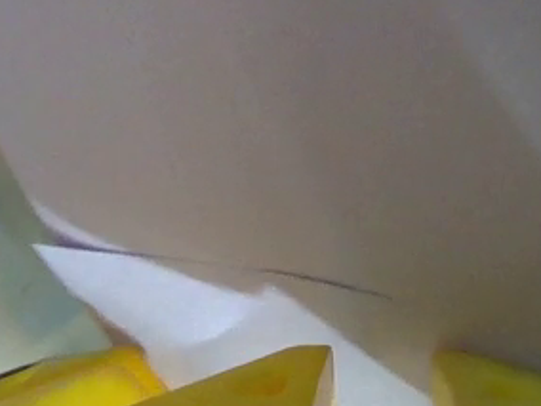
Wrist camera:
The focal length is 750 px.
Input: what is distance of point (357,378) to the camera
(in centimetres) Format: JSON
Output: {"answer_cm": 10.7}
Input: camera distance: point (482,342) less than point (44,283)? Format: JSON
Output: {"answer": true}
Input: Checking: how far is point (374,142) from my camera right now? (in centimetres) Format: JSON
Output: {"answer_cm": 7.9}
Input: From the camera, how far is point (277,140)? (in centimetres) Format: JSON
Output: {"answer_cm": 9.1}
Input: Which has the lower depth value, point (33,342) or point (60,189)? Format: JSON
Output: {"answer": "point (60,189)"}
Input: What's the as-the-crow-flies distance from point (374,142) to point (277,140)? (in centimetres) Format: JSON
Output: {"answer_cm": 1.5}
